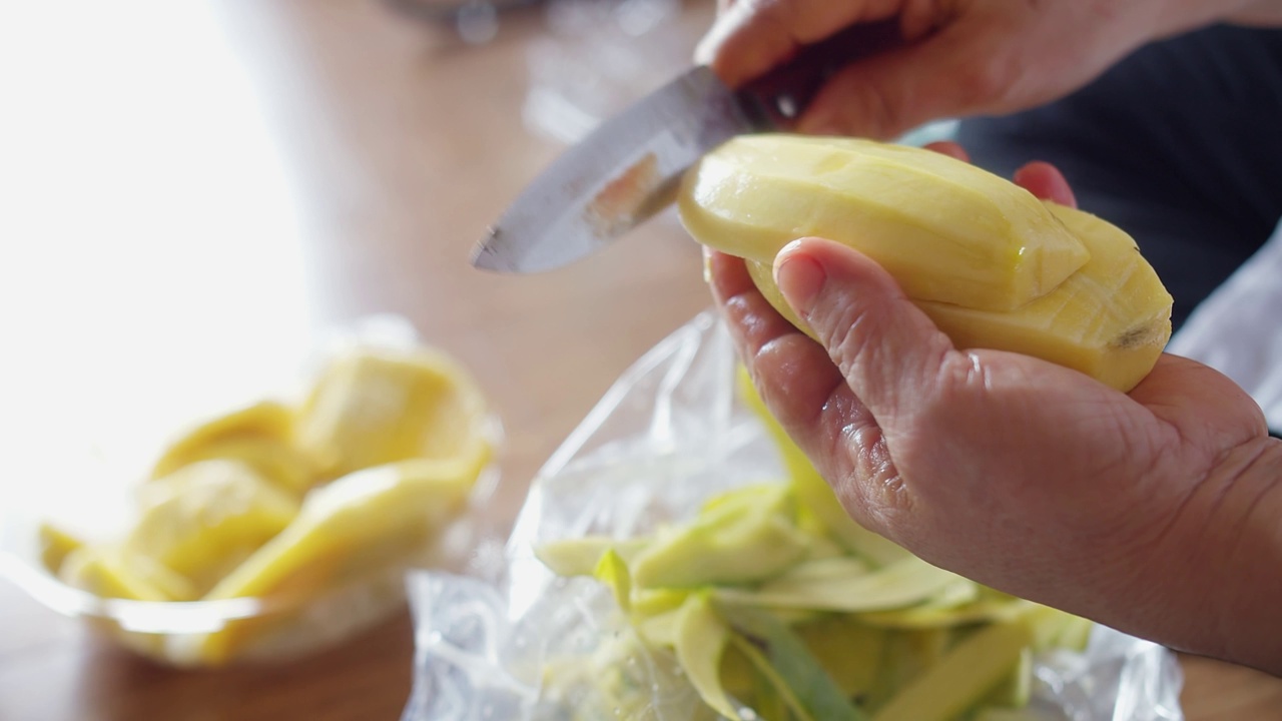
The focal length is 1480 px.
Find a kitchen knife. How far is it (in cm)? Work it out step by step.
Pixel: (653, 154)
Endpoints: (472, 261), (883, 23)
Span in pixels = √((883 - 472)² + (261 - 23)²) = 475 px
Physical span ≈ 13.9 cm
Depth = focal length × physical span / span in pixels = 1480 × 13.9 / 475 = 43.3 cm
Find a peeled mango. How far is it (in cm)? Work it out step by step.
Pixel: (939, 245)
Endpoints: (697, 164), (1167, 322)
Span in pixels = √((1167 - 697)² + (322 - 164)²) = 496 px
Physical span ≈ 11.7 cm
Depth = focal length × physical span / span in pixels = 1480 × 11.7 / 496 = 34.9 cm
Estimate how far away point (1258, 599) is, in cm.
32.1
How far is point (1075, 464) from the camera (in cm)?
32.1
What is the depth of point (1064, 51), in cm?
50.0
